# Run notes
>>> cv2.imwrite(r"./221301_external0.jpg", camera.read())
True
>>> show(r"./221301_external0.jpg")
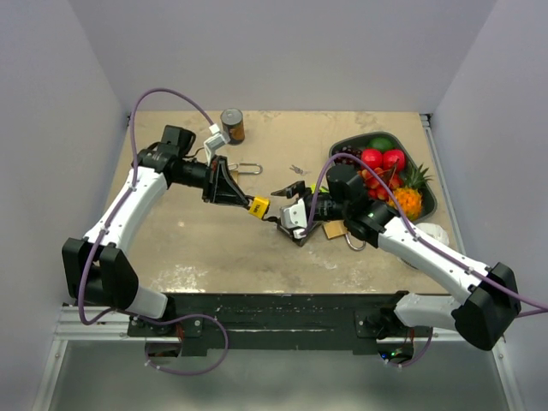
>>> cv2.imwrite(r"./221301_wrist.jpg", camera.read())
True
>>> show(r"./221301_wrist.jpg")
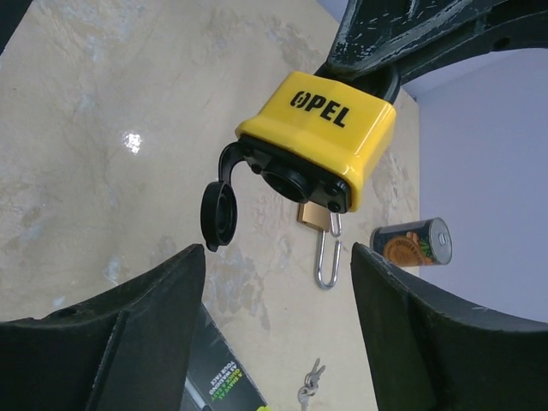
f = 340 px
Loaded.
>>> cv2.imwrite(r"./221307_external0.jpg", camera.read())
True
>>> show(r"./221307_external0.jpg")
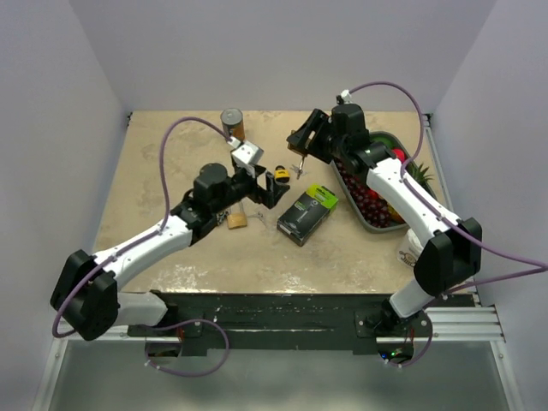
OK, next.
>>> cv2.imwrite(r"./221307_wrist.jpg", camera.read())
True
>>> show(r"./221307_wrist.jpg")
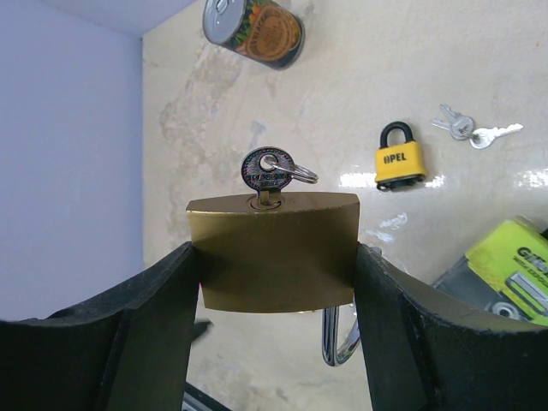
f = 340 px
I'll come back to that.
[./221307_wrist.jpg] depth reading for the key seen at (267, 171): 136 millimetres
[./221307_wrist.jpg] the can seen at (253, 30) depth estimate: 376 millimetres
